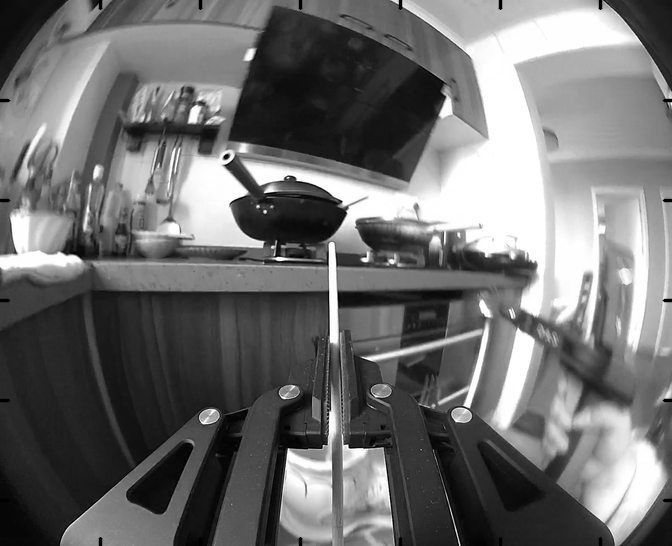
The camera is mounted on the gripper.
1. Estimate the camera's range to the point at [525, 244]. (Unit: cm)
96.5cm
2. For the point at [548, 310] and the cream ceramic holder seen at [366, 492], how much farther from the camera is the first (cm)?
80.2cm
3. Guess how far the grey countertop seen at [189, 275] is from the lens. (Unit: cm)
35.8cm
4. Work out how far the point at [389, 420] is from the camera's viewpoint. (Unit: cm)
6.7cm
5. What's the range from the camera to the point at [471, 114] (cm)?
100.7cm
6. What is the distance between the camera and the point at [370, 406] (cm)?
7.5cm
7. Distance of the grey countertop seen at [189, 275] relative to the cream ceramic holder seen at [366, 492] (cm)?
37.4cm
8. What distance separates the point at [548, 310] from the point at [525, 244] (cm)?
37.8cm
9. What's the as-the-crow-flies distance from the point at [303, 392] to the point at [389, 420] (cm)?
2.9cm
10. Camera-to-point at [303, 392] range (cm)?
7.9cm
